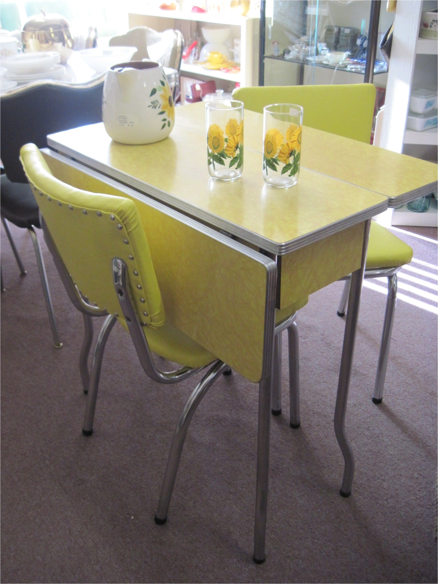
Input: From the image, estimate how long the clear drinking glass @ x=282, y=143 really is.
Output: 0.5 ft.
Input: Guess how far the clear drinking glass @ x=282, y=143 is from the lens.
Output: 5.0 ft.
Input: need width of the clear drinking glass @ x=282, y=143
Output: 0.2 ft.
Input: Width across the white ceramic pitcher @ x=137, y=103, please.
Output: 0.6 ft.
